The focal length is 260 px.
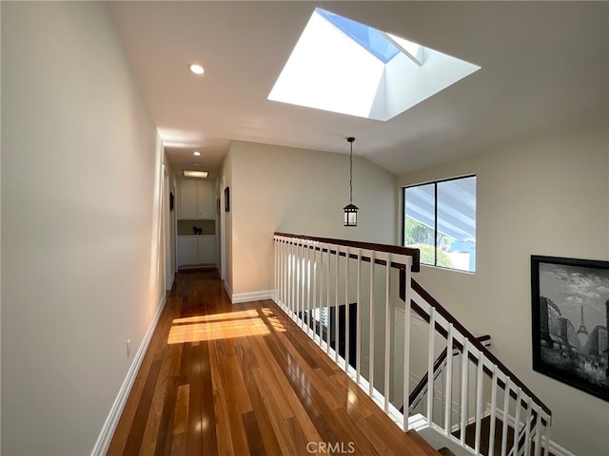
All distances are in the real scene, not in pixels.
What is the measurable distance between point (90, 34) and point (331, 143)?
10.2 ft

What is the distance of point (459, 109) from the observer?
275 cm

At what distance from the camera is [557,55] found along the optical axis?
1881 millimetres

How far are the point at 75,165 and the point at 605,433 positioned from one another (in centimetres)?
484

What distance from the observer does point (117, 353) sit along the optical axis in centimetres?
161

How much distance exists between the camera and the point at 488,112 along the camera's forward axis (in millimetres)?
2732

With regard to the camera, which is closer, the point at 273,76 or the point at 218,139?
the point at 273,76

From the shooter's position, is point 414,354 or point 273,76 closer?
point 273,76

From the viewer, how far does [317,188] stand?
4379 mm

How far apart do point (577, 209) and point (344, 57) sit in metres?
3.00

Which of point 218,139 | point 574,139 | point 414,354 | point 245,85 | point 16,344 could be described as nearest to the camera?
point 16,344

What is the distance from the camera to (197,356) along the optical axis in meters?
2.26

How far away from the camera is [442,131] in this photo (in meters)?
3.30

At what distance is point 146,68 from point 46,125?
1.50 m

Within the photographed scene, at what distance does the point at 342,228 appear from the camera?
15.1 feet

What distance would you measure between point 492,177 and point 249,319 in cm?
375

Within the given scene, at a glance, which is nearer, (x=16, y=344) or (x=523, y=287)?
(x=16, y=344)

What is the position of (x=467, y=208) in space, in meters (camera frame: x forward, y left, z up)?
(3.96, -2.53, 0.30)

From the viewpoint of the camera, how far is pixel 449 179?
4.20m

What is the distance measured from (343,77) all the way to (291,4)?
4.89 ft

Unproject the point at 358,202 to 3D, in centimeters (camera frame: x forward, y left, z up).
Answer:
(479, -101, 47)

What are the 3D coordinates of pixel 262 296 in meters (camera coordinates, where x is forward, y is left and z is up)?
(3.95, 0.65, -1.06)

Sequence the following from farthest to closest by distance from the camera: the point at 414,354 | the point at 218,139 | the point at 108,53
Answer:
1. the point at 414,354
2. the point at 218,139
3. the point at 108,53
